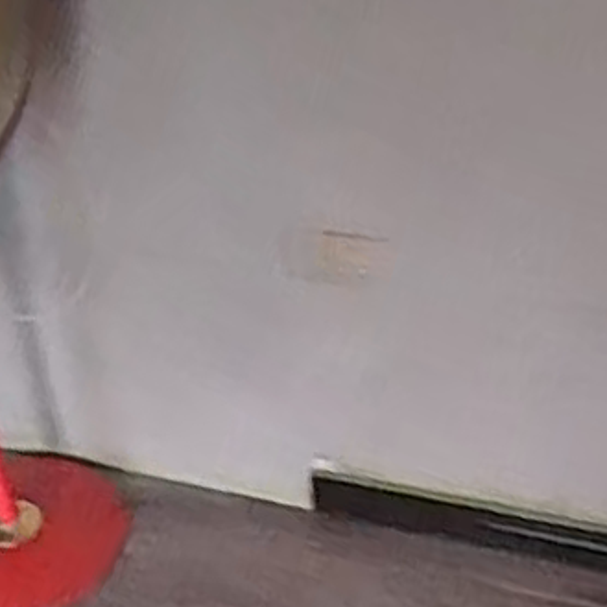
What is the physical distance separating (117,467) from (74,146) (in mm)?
679

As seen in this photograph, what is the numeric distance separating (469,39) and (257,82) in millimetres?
331

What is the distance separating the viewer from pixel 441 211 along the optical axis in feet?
5.34

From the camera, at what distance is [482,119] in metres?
1.43

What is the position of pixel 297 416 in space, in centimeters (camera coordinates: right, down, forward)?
(-1.0, 20.2, 200.9)

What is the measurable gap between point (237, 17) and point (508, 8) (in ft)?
1.20

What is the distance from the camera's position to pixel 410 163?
60.74 inches

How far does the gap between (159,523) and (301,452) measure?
290 mm

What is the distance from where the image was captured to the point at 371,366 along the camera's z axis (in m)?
1.93

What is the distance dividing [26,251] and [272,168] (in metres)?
0.43

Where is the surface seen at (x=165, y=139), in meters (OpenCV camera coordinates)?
(-0.200, -0.237, 1.627)

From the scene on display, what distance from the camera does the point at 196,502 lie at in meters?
2.04

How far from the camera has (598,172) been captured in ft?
4.75

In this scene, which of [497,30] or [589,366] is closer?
[497,30]

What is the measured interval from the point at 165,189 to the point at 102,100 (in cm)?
17.3

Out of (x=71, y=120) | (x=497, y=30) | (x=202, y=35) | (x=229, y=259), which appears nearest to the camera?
(x=497, y=30)

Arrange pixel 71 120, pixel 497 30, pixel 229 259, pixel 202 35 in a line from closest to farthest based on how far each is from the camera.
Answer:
pixel 497 30 < pixel 202 35 < pixel 71 120 < pixel 229 259

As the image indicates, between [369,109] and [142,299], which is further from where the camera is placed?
[142,299]

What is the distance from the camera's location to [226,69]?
149.6cm

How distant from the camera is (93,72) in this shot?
155.2 centimetres

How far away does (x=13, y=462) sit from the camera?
201.6 cm

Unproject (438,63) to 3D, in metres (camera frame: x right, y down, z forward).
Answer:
(0.158, -0.282, 1.357)

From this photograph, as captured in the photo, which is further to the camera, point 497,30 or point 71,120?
point 71,120
